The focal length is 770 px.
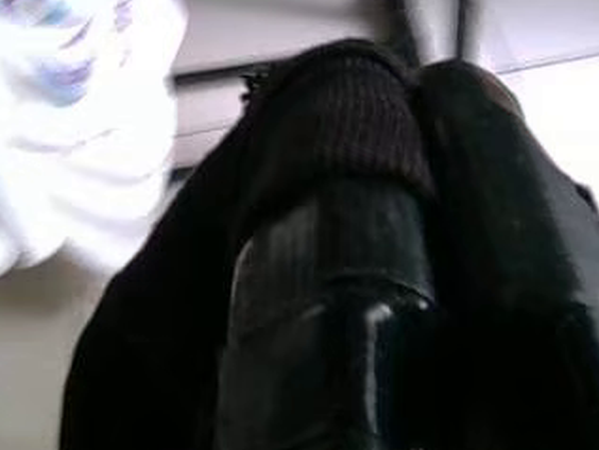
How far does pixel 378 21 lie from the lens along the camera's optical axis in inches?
41.63

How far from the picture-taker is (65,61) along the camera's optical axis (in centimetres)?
47.0

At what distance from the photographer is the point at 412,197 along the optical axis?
3.02 inches

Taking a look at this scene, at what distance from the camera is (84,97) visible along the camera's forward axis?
19.63 inches

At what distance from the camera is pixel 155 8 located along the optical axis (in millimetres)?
631

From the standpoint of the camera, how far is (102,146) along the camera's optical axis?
0.540m

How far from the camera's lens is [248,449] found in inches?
3.00

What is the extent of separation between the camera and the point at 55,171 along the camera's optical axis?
485mm

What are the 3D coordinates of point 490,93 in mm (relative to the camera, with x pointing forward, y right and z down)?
(87, 22, -15)

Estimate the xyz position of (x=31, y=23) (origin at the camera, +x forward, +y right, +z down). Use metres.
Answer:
(0.433, -0.154, -0.116)

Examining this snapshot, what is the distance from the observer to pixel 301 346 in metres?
0.079

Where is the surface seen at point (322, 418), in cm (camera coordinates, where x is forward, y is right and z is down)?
(7.3, 0.2, 1.8)
